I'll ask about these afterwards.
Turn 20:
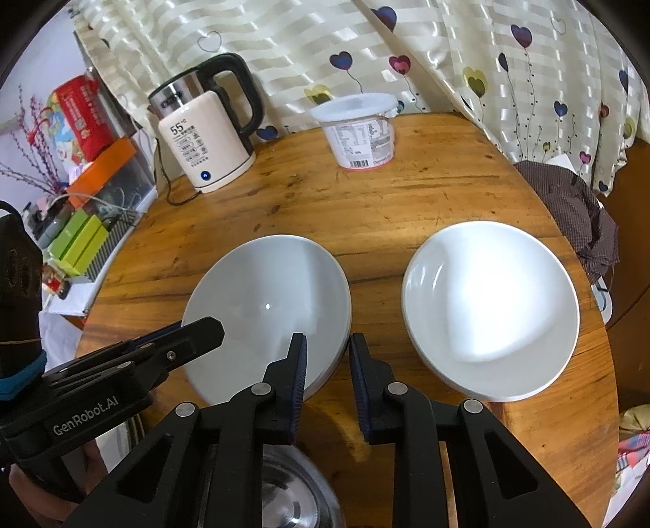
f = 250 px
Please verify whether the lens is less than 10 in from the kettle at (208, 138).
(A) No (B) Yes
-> (A) No
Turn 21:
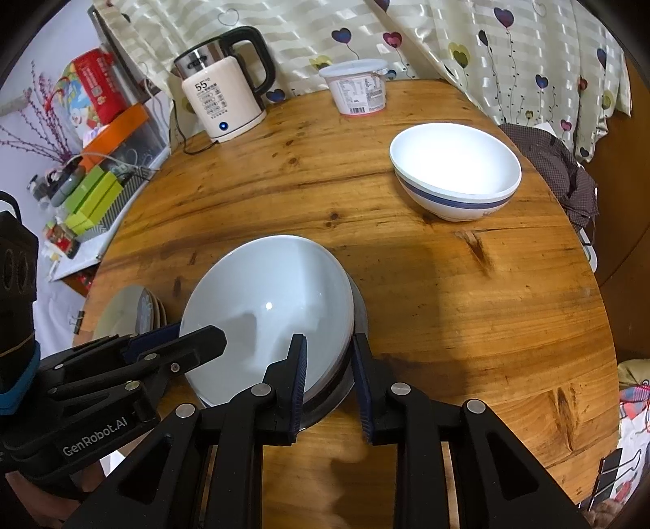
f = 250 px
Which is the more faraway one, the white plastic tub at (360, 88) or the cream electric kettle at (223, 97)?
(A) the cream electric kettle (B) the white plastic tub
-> (A) the cream electric kettle
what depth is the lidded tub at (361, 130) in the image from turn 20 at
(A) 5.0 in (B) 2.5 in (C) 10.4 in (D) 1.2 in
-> (C) 10.4 in
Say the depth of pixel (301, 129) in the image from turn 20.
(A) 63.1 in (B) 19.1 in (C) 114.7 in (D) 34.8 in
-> (B) 19.1 in
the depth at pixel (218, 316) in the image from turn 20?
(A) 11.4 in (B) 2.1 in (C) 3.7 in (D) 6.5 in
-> (D) 6.5 in
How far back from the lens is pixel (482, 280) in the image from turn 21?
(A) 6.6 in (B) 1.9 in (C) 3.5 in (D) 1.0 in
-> (A) 6.6 in
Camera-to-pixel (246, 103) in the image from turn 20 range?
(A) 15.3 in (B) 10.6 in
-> (A) 15.3 in
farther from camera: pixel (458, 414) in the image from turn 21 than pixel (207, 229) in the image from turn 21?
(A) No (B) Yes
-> (A) No
